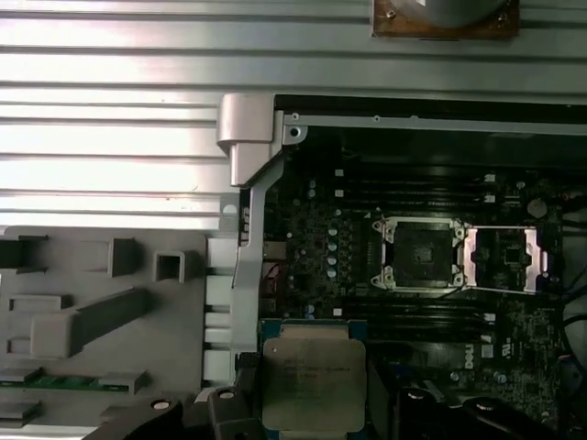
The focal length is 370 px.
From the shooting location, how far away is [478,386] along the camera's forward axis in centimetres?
36.2

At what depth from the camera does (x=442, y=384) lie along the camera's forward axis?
36.3 cm

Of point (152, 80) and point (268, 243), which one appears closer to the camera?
point (268, 243)

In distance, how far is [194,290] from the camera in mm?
383

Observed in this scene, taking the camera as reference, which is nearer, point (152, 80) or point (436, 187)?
point (436, 187)

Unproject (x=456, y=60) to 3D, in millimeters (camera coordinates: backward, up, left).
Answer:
(-395, 178, -180)

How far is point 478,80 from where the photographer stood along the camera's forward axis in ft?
1.29

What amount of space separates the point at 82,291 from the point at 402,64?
42.2 centimetres

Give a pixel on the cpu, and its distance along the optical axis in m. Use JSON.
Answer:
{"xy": [312, 378], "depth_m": 0.149}

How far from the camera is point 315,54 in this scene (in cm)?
39.7

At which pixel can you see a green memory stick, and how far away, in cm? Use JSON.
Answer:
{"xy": [69, 381], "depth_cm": 36.6}

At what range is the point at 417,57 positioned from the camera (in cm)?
39.6

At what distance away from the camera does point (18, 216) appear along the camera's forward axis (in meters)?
0.39

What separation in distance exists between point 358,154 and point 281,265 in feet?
0.42

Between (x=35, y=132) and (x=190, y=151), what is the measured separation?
174 mm

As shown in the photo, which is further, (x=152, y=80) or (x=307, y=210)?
(x=152, y=80)

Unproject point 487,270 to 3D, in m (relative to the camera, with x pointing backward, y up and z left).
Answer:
(-0.365, -0.048, -0.198)

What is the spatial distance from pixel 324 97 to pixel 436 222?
0.20 m

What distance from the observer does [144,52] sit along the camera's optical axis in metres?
0.40
